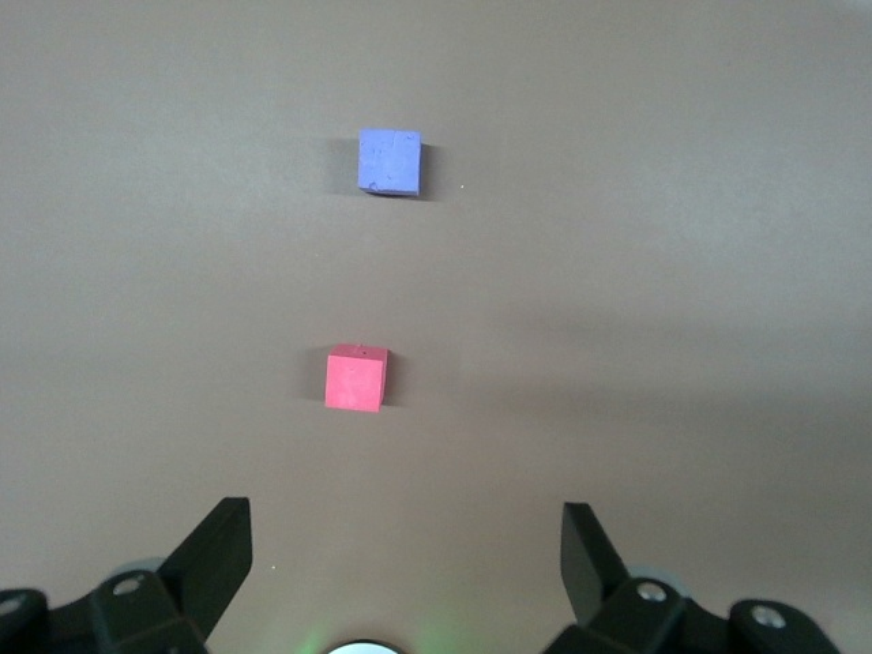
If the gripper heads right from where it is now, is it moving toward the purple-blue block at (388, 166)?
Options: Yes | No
No
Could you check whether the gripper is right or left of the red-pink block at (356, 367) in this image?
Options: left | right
right
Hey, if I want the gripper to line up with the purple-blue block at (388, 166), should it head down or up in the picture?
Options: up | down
up
